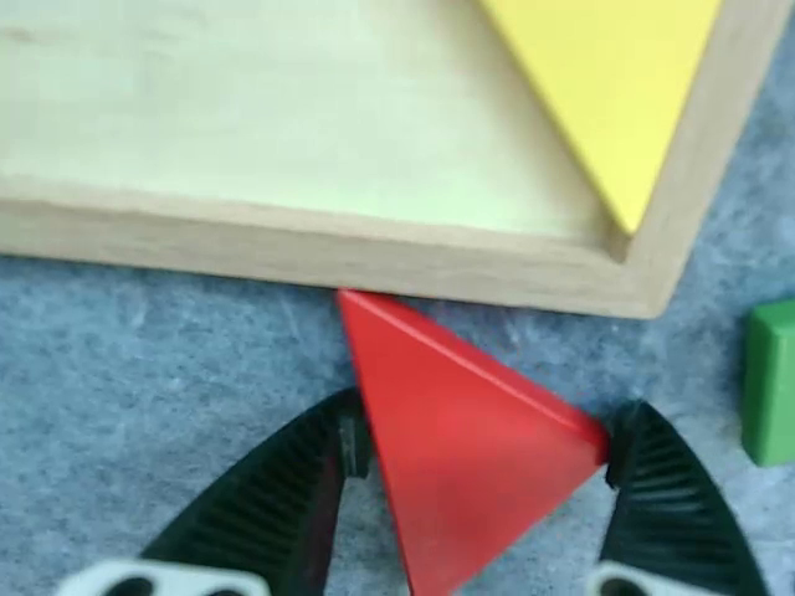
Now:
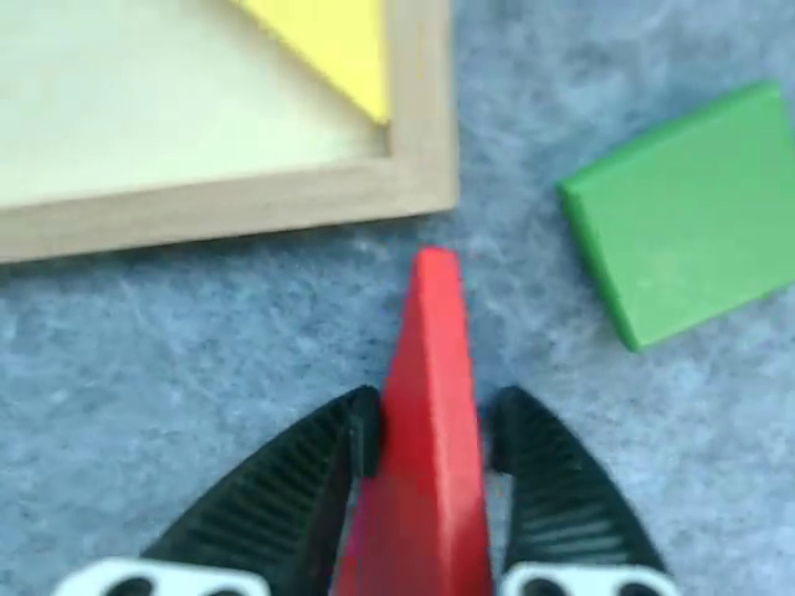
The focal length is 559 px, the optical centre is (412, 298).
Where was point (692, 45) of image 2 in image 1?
out of view
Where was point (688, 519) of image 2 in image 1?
hidden
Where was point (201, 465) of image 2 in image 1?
[182, 457]
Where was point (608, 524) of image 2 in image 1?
on the gripper
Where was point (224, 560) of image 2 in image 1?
on the gripper
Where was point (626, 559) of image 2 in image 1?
on the gripper
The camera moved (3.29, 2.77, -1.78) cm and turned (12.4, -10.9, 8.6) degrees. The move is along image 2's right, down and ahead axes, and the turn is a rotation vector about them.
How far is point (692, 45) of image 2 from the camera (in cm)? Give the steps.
Match in image 1: out of view, so can't triangulate
Depth by eye ≈ 10.6 cm
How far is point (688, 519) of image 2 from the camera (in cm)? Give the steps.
Match in image 1: hidden, so can't triangulate
Depth by eye ≈ 14.5 cm
